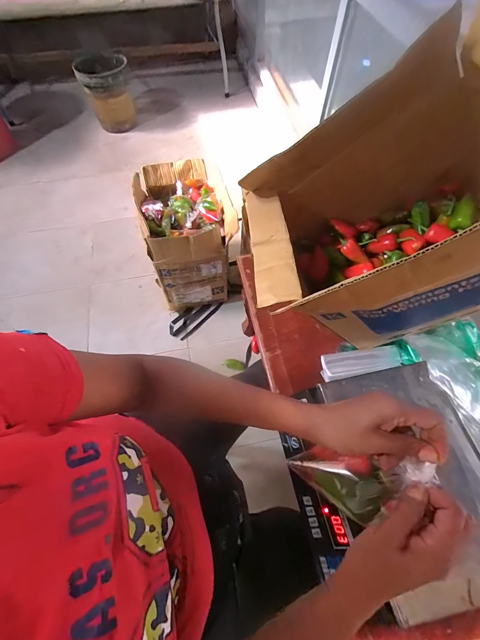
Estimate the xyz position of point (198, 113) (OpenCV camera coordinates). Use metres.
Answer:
(-0.296, -1.453, 1.941)

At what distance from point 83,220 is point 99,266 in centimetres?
39.4

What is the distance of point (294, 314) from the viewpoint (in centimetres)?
71.9

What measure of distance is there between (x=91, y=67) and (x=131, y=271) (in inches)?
55.85

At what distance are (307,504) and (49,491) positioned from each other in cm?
45.8

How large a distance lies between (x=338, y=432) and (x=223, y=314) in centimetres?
96.7

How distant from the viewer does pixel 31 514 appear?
18.1cm

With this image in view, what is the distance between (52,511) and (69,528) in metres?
0.02

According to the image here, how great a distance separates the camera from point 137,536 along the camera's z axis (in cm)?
22.6

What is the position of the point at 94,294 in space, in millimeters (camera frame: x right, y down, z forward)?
(-696, -121, 1327)

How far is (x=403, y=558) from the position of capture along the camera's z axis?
0.25m

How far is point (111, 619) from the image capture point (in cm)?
18.7

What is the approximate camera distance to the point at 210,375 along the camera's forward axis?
35.8cm

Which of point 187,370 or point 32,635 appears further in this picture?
point 187,370

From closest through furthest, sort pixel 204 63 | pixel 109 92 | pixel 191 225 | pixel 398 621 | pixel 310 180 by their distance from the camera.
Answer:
1. pixel 398 621
2. pixel 310 180
3. pixel 191 225
4. pixel 109 92
5. pixel 204 63

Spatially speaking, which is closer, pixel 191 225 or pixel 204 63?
pixel 191 225

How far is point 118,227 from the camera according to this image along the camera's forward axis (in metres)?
1.46

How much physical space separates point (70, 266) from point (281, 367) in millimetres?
1314

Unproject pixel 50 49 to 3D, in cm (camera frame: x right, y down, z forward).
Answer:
(-130.2, -185.8, 189.4)

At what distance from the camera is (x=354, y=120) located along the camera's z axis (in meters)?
0.43

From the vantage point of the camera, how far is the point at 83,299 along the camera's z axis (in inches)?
52.49

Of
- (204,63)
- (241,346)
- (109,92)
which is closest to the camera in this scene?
(241,346)

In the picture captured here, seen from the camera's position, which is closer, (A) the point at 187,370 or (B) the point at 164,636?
(B) the point at 164,636
